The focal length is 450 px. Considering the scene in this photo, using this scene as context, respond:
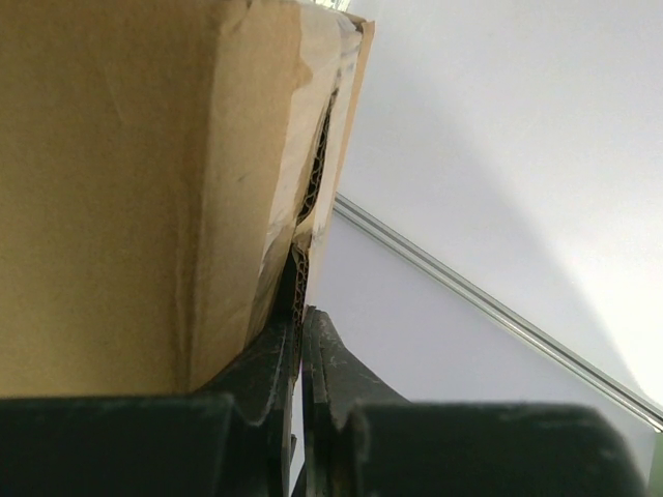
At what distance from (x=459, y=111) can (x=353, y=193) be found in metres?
0.336

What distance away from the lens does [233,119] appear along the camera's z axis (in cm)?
7.2

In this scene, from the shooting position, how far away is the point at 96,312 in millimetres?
89

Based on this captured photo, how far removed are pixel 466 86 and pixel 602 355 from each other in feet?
2.064

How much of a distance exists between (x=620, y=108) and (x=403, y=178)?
0.348 m

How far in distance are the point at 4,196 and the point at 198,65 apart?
0.050m

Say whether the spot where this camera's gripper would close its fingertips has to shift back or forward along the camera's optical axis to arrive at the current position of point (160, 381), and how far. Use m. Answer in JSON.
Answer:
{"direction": "back", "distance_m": 0.056}

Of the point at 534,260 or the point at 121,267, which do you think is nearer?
the point at 121,267

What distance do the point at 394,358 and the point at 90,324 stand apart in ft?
2.731

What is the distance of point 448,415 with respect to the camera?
33 mm

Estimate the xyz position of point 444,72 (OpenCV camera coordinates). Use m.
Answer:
(0.142, -0.221, 0.569)

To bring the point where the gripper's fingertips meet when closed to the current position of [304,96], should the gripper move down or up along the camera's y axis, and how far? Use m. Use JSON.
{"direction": "up", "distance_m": 0.050}

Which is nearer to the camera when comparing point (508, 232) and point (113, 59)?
point (113, 59)

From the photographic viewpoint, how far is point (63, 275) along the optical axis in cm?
8.7

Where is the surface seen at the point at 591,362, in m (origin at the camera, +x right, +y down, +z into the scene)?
(0.528, 0.234, 0.926)

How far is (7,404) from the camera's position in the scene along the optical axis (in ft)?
0.106

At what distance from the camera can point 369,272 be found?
0.927 metres

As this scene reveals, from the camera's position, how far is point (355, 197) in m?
0.913

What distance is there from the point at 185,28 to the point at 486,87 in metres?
0.561

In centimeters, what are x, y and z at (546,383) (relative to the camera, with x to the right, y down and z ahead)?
(43.9, 27.7, 92.7)

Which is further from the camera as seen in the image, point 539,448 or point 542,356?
point 542,356

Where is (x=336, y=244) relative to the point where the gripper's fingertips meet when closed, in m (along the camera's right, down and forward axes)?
(0.018, -0.028, 0.784)

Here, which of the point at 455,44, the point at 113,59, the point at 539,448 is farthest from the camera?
the point at 455,44

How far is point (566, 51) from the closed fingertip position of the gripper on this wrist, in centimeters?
46.8

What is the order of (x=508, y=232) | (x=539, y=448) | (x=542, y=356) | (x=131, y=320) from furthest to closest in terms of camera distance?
(x=542, y=356)
(x=508, y=232)
(x=131, y=320)
(x=539, y=448)

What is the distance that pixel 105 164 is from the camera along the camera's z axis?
0.244 ft

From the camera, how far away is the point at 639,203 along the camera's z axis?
56.9cm
